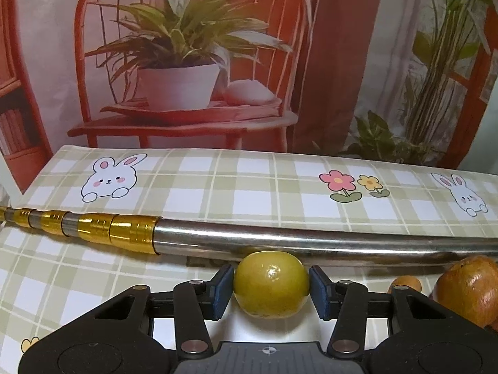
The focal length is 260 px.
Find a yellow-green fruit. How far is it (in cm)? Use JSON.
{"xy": [271, 282], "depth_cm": 12.6}
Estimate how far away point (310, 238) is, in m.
0.176
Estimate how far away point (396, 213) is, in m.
0.237
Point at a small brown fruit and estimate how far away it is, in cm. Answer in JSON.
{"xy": [470, 288], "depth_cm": 12.5}
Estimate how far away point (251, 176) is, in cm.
25.6
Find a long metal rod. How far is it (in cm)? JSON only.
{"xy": [130, 232], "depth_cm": 16.7}
